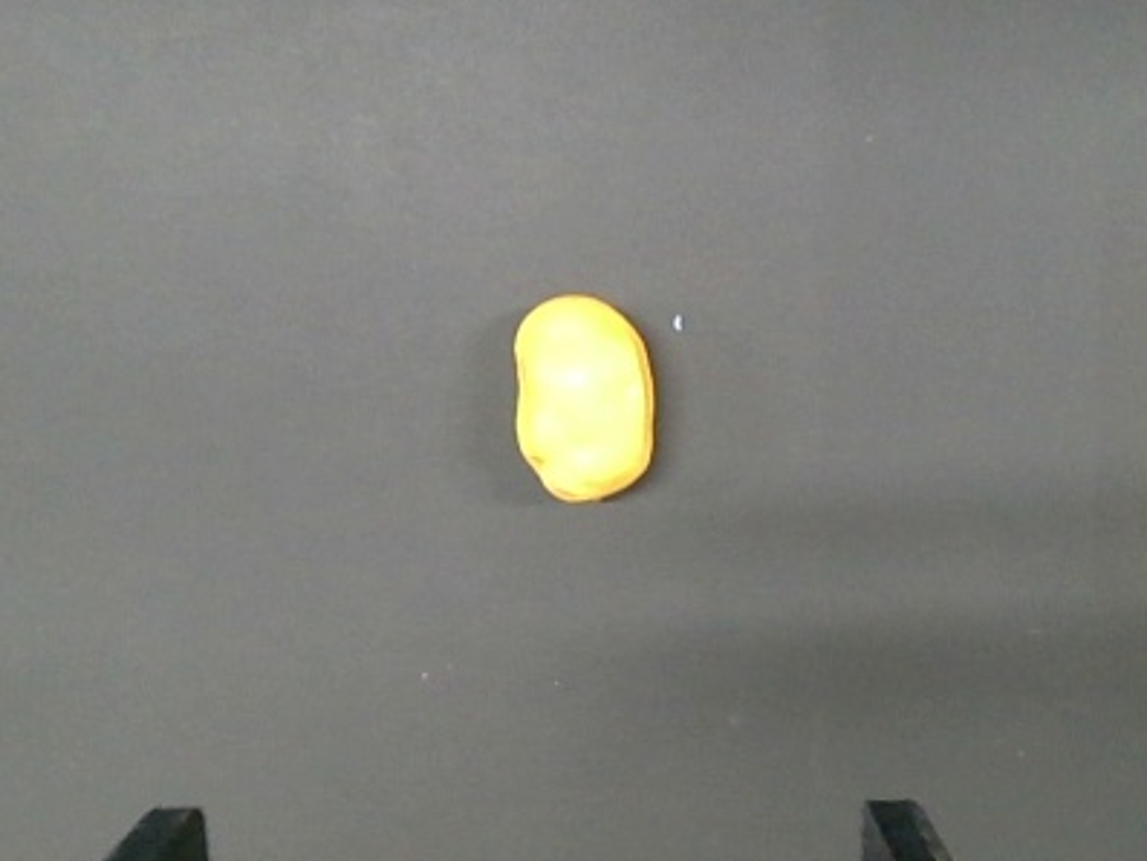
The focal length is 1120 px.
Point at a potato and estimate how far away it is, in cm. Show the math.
Position in the image: (587, 400)
Endpoints: (582, 295), (589, 500)
Apparent size = √((589 − 582)² + (500 − 295)²) = 205 px
Actual size ≈ 9.3 cm
Distance = focal length × actual size ÷ apparent size = 1120 × 9.3 ÷ 205 = 50.8 cm
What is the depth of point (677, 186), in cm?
52.6
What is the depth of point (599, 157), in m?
0.525
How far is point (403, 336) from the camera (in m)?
0.542
